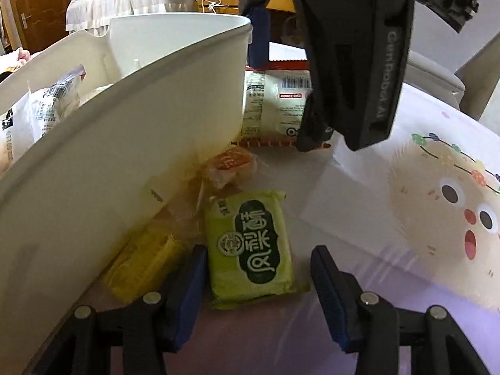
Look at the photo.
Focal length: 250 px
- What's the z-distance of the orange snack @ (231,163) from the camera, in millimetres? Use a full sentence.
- The camera is separated from the orange snack @ (231,163) by 143 millimetres.
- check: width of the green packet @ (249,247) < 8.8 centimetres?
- Yep.
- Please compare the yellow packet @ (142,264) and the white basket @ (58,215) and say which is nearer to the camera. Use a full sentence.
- For the yellow packet @ (142,264) versus the white basket @ (58,215), closer to the camera is the white basket.
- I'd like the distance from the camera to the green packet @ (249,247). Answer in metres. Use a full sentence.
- From where the picture was taken, the green packet @ (249,247) is about 0.114 metres away.
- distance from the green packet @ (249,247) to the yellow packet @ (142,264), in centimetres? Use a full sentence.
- Going straight from the green packet @ (249,247) to the yellow packet @ (142,264) covers 5.4 centimetres.
